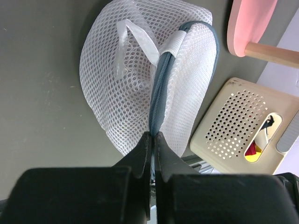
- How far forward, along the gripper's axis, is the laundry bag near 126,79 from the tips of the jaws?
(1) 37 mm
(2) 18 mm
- (1)
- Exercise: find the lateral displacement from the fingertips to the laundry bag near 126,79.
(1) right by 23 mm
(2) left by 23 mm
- (2)
